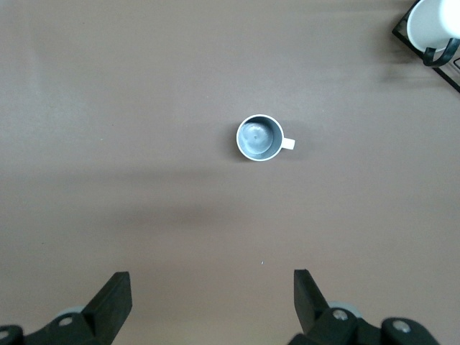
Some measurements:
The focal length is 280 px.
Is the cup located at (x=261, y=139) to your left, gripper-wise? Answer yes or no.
No
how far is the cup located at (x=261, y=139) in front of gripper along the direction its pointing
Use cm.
42.7
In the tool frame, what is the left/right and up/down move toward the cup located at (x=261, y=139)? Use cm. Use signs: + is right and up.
[7.6, 8.1]
